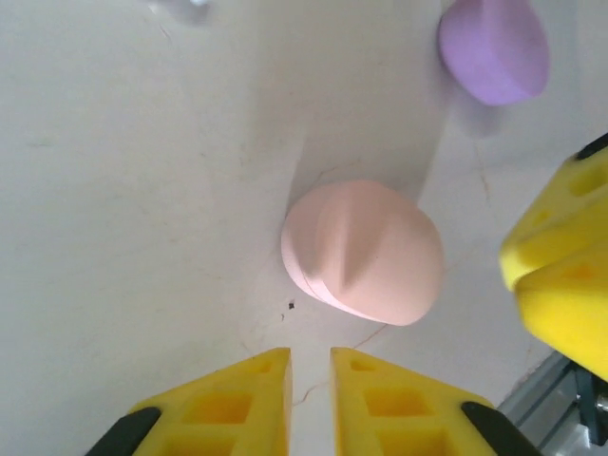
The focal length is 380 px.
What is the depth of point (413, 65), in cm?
16.0
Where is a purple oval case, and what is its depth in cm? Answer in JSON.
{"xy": [494, 48], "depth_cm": 15.1}
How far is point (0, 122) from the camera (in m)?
0.083
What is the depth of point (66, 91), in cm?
8.9
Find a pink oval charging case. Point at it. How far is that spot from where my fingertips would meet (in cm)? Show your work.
Where the fingertips would meet: at (310, 366), depth ≈ 9.4 cm
Pink oval charging case: at (366, 251), depth ≈ 11.2 cm
Ahead = object depth - fingertip depth = 11.2 - 9.4 = 1.8 cm
Right of the fingertips ≈ 1.7 cm
Down from the fingertips ≈ -2.8 cm
Distance = sqrt(ahead^2 + right^2 + down^2) = sqrt(1.8^2 + 1.7^2 + (-2.8)^2) = 3.7 cm
